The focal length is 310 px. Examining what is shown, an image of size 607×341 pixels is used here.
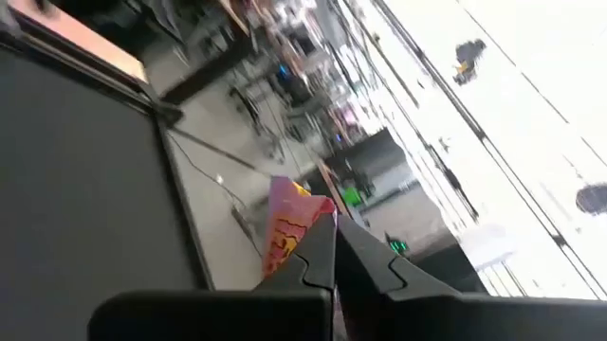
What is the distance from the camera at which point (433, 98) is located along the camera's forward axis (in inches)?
144.07

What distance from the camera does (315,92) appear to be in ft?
14.12

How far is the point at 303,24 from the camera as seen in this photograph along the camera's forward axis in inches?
155.43

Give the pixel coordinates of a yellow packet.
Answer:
(291, 225)

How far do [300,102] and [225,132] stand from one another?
1390 mm

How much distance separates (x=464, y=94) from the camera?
3510mm

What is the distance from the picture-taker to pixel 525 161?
3.07 meters

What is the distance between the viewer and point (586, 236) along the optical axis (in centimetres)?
273.0

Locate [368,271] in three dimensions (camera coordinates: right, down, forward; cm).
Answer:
(1.3, 2.1, 6.5)

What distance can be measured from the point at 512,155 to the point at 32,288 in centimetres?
371.1

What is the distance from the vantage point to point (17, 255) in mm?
347

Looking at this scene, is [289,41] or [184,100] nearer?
[184,100]

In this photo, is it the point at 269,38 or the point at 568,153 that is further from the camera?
the point at 269,38

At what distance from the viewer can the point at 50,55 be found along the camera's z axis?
0.52 meters

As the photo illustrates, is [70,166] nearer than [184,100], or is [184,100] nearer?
[70,166]

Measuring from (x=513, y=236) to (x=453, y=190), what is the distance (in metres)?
0.69

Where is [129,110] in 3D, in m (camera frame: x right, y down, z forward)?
(-0.385, -0.132, 0.662)

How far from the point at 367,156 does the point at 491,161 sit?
131.2 centimetres
